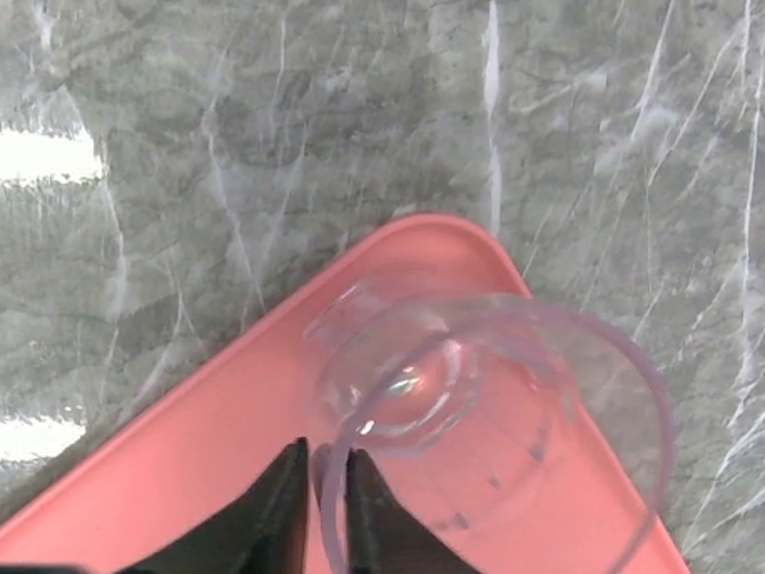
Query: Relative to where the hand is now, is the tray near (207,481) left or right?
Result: left
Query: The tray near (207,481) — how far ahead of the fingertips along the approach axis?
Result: 3.2 cm
